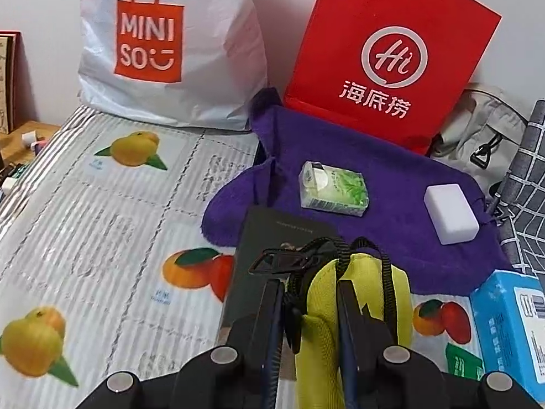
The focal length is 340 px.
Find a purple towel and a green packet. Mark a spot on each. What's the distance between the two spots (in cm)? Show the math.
Purple towel: pixel (397, 222), depth ≈ 41.2 cm
Green packet: pixel (335, 190), depth ≈ 37.7 cm
Difference in the image plane ≈ 8.9 cm
Depth difference = 41.2 − 37.7 = 3.5 cm
Straight-line distance = √(difference in the image plane² + depth difference²) = √(8.9² + 3.5²) = 9.6 cm
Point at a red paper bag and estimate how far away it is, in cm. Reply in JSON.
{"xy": [394, 42], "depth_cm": 37.5}
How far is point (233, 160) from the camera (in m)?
0.400
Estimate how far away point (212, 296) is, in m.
0.275
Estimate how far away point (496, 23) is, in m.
0.344
